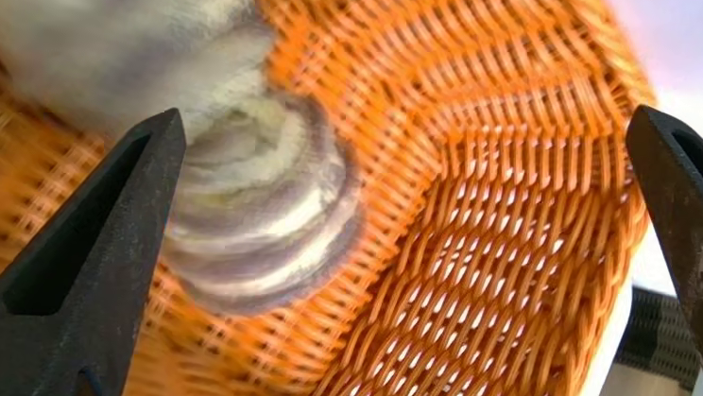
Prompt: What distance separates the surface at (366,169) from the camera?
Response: 24.2 cm

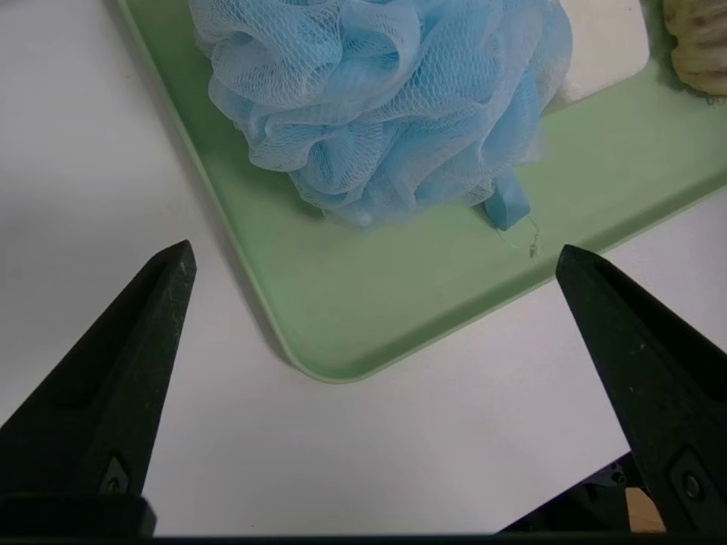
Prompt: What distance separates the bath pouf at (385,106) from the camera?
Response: 16.4 cm

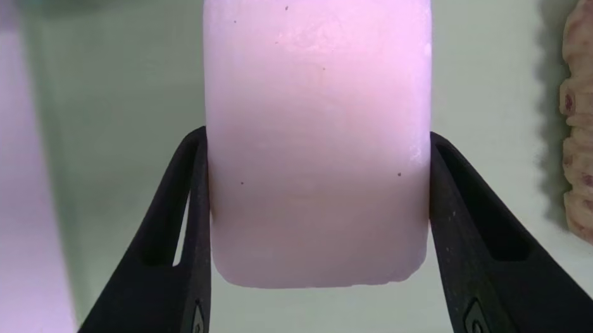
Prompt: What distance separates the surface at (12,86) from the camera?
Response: 21.8 cm

